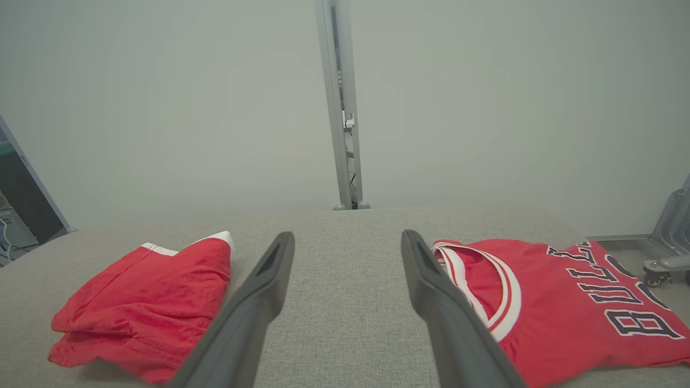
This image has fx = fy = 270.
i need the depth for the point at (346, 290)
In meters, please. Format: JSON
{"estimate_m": 0.318}

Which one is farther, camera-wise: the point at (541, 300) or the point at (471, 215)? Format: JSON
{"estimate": "point at (471, 215)"}

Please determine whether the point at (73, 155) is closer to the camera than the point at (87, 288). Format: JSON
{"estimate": false}

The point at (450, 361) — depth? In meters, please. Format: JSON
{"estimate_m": 0.064}

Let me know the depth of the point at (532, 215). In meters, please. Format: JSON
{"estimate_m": 0.451}

